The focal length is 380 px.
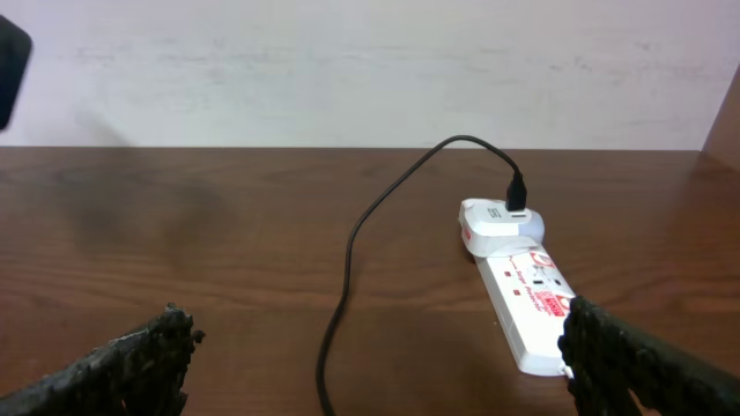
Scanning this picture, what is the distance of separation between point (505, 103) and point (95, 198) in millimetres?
586

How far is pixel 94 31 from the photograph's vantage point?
52.6cm

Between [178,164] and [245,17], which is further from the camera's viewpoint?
[178,164]

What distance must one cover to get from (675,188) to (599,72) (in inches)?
7.64

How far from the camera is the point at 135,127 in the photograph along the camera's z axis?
1.958 ft

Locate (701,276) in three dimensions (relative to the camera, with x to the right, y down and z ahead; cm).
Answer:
(31.9, 6.7, 35.4)

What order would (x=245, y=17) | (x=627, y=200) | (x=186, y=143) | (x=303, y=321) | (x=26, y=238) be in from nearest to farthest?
(x=303, y=321) → (x=26, y=238) → (x=627, y=200) → (x=245, y=17) → (x=186, y=143)

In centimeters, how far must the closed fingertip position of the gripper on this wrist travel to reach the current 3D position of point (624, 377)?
5.5

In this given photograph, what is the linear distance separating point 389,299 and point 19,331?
30.1cm

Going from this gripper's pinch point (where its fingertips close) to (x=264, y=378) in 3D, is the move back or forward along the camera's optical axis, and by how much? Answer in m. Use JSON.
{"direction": "forward", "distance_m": 0.170}

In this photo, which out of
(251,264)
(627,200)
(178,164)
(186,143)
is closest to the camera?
(251,264)

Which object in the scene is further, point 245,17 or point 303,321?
point 245,17

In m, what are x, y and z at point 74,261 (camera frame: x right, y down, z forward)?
(-0.292, 0.055, 0.371)

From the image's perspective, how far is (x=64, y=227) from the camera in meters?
0.422

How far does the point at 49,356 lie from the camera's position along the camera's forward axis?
0.916 ft

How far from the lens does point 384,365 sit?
272 mm

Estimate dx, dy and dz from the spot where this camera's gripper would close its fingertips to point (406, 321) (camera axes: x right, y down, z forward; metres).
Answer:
(0.033, 0.060, 0.212)

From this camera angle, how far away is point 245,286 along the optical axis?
1.124 feet

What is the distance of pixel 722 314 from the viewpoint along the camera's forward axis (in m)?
0.313

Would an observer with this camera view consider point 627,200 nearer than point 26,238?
No

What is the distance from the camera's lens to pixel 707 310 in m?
0.317

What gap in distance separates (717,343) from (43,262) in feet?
1.971

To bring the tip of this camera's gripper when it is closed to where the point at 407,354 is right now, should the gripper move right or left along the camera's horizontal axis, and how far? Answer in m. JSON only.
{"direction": "right", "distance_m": 0.031}

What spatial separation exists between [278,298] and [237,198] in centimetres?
19.4

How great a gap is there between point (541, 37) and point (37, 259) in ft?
2.177

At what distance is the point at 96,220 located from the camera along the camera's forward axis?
1.421 ft

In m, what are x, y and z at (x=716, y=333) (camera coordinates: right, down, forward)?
(0.279, 0.101, 0.297)
